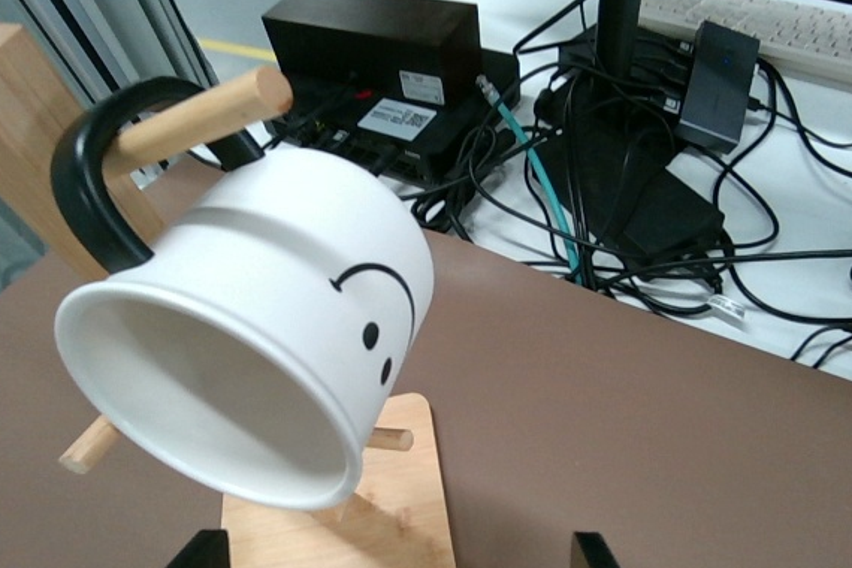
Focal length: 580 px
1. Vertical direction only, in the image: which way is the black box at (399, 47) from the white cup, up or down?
up
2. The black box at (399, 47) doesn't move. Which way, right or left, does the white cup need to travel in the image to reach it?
right
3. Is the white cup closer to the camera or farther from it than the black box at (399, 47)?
closer
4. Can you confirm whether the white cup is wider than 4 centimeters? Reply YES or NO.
YES
